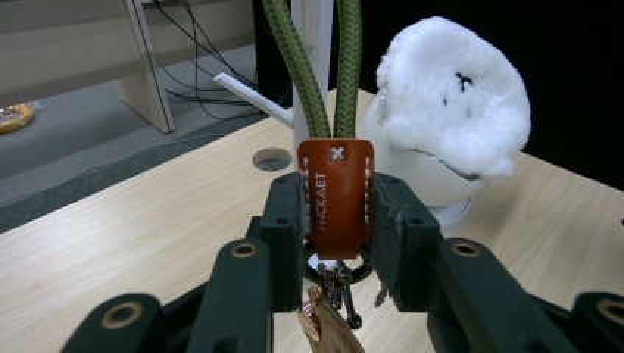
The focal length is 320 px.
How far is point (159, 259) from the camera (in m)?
0.276
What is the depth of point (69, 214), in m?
0.314
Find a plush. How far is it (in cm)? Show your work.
Pixel: (455, 113)
Edges: (378, 66), (530, 127)
Span in the image = √((530 - 378)² + (127 - 66)²) = 164 px
Real span ≈ 14.6 cm
Depth = focal length · real span / span in the image = 320 · 14.6 / 164 = 28.5 cm
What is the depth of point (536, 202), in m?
0.347
